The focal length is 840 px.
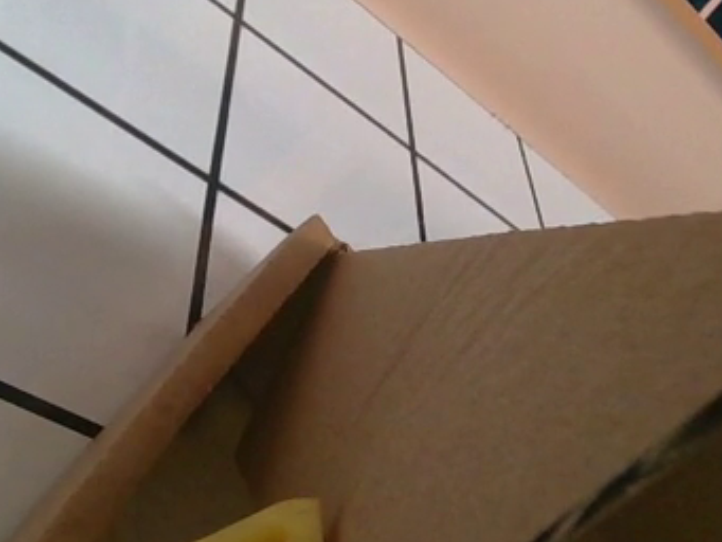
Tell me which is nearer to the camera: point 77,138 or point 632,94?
point 77,138

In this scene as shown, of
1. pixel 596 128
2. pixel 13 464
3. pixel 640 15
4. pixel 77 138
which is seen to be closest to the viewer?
pixel 13 464

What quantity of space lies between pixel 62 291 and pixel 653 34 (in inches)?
16.41

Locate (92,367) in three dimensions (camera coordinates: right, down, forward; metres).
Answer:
(-0.061, 0.022, 0.188)

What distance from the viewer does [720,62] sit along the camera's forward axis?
1.693 feet

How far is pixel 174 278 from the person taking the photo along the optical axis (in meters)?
0.22

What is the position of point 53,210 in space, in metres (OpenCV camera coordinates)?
(-0.077, -0.015, 0.205)

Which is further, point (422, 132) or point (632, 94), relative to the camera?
point (632, 94)

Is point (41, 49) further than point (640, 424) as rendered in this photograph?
Yes

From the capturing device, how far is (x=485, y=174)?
0.43 metres

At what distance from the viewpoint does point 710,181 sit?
0.58m

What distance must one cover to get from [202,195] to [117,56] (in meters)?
0.05

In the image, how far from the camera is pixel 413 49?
452 millimetres

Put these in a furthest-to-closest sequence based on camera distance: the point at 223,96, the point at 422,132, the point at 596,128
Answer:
the point at 596,128, the point at 422,132, the point at 223,96

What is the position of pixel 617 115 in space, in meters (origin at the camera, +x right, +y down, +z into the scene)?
(0.162, -0.099, 0.539)

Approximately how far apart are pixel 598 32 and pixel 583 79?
3.2cm

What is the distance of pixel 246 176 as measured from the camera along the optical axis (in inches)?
10.78

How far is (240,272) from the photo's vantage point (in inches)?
9.69

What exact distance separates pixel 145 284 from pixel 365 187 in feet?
0.43

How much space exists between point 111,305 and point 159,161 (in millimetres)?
60

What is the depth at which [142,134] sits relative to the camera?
0.25m

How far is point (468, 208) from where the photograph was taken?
1.277 feet
